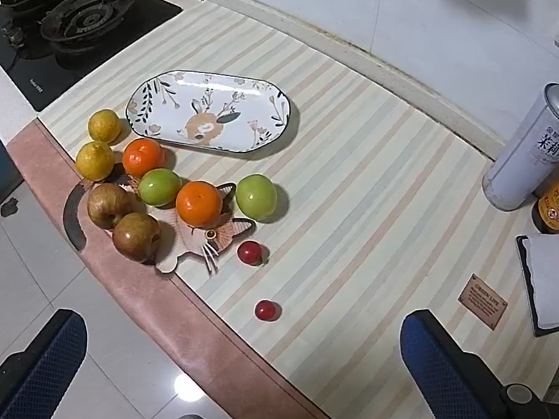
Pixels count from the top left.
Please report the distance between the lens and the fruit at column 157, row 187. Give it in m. 0.522
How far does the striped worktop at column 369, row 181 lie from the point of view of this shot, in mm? 548
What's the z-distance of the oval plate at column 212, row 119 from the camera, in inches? 24.3
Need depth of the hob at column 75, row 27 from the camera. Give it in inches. 29.5
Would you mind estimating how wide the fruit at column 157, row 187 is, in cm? 5.5
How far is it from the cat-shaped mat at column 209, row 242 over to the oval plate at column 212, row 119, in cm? 21.5
